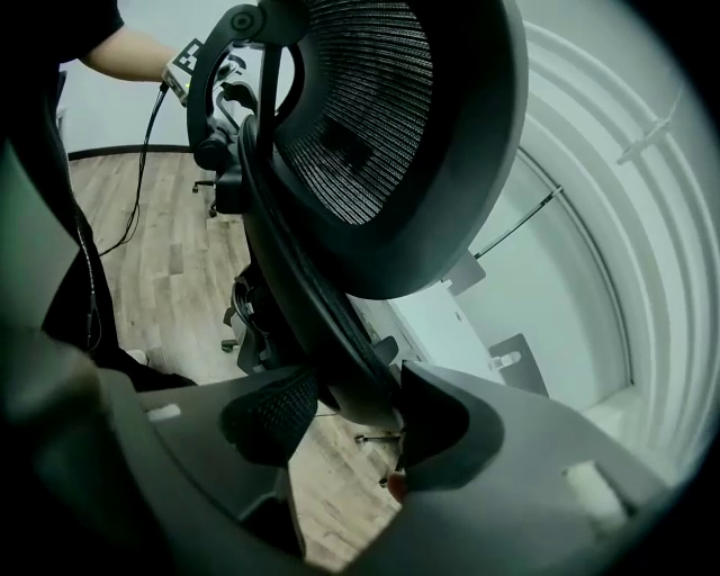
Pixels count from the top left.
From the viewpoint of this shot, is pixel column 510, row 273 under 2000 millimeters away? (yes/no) yes
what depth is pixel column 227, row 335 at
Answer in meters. roughly 0.765 meters
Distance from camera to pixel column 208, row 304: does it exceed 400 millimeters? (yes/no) yes
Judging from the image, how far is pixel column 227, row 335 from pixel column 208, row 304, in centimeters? roughly 21.5 centimeters
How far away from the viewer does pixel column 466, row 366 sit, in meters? roughly 0.626 meters
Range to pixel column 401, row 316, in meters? roughly 0.554 meters
